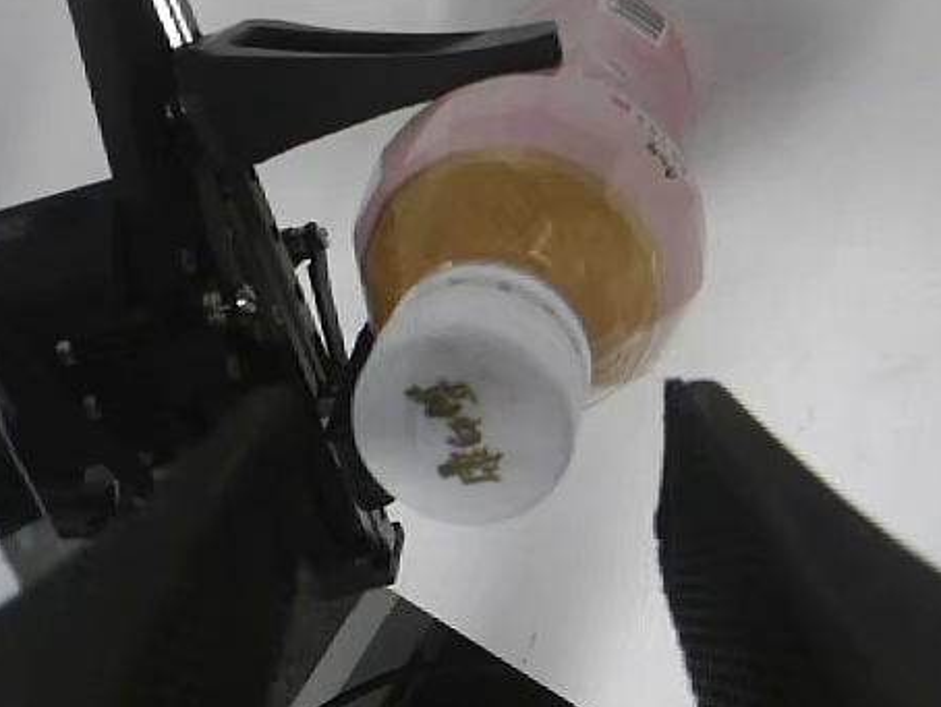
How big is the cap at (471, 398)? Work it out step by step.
Actual size ≈ 3.4 cm
Edge pixels: (429, 515), (517, 273)
Size in the image = √((517 - 429)² + (515 - 273)²) = 258 px
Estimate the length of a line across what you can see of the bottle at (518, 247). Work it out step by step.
Actual size ≈ 6.3 cm
Edge pixels: (390, 146), (654, 354)
Size in the image = √((654 - 390)² + (354 - 146)²) = 336 px
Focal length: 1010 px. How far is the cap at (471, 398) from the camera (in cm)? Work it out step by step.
Distance from the camera = focal length · actual size / size in the image = 1010 · 3.4 / 258 = 13.3 cm
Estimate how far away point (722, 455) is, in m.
0.10
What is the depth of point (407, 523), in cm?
39.2
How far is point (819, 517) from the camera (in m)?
0.09
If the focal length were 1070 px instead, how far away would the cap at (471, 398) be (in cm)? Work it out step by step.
Distance from the camera = focal length · actual size / size in the image = 1070 · 3.4 / 258 = 14.1 cm
